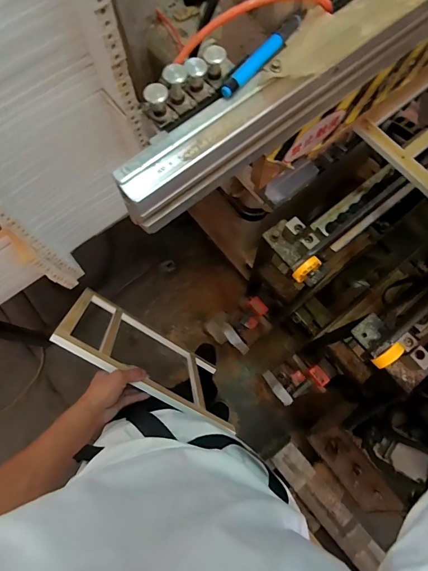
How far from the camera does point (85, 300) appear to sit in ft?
2.551

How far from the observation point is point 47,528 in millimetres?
234

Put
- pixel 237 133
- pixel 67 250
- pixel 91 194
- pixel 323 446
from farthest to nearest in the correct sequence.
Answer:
pixel 323 446, pixel 67 250, pixel 91 194, pixel 237 133

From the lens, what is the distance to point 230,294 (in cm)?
157.5

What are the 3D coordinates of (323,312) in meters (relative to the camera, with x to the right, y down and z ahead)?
(0.393, 0.095, 1.250)

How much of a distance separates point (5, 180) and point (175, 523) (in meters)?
0.595

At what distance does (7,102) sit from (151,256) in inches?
41.92

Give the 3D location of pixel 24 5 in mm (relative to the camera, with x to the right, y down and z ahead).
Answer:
(-229, -337, 419)

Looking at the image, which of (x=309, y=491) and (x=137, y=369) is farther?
(x=309, y=491)

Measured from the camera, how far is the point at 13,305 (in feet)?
4.846

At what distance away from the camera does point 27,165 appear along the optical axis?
0.609 m

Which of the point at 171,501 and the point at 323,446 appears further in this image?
the point at 323,446

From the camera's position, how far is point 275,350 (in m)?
1.474

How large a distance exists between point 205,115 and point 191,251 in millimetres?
1287

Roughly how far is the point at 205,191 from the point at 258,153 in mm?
73

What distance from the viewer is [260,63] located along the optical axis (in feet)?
1.020

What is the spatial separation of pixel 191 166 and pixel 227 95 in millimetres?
69

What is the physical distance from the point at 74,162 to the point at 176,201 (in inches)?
17.11

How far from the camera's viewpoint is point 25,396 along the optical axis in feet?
5.068

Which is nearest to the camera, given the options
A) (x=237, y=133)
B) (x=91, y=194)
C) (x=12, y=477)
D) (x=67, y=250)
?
(x=237, y=133)

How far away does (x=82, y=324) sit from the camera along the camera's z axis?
138.5cm

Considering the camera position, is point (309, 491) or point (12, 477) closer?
point (12, 477)

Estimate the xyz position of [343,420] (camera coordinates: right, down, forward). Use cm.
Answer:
(41.2, 43.1, 110.7)
